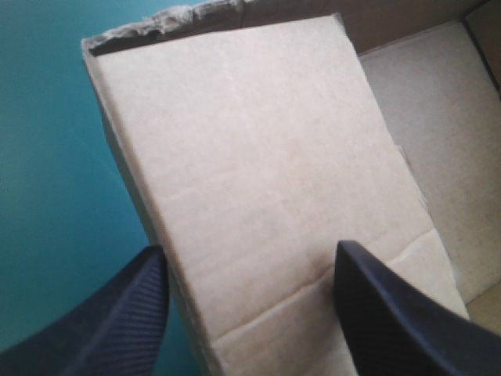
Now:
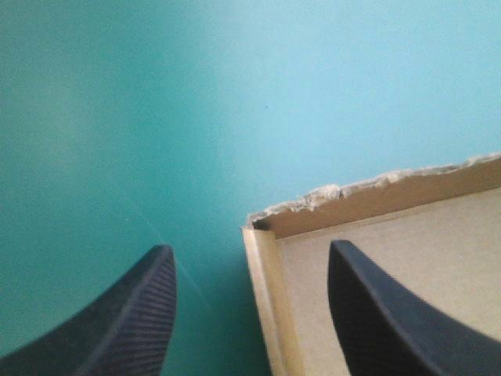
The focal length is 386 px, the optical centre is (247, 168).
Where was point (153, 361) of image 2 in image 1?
on the gripper
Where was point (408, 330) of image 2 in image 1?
on the gripper
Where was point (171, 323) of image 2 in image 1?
on the gripper
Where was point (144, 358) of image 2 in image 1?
on the gripper
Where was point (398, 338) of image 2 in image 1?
on the gripper
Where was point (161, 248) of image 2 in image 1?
on the gripper
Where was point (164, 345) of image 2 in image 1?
on the gripper
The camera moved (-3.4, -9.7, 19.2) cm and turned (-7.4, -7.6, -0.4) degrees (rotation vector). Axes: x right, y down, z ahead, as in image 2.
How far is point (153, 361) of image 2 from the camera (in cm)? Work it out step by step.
In image 1: it moves with the camera, so can't triangulate
Depth by eye ≈ 9.7 cm
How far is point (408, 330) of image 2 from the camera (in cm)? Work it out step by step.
In image 1: it moves with the camera, so can't triangulate
Depth by eye ≈ 7.1 cm
